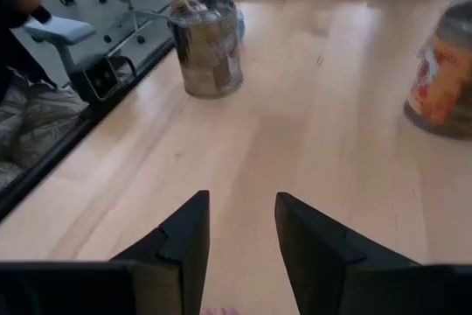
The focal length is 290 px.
Input: Is the steel can at a distance of less than 45 cm from the tips of the gripper fingers? True or false?
Output: true
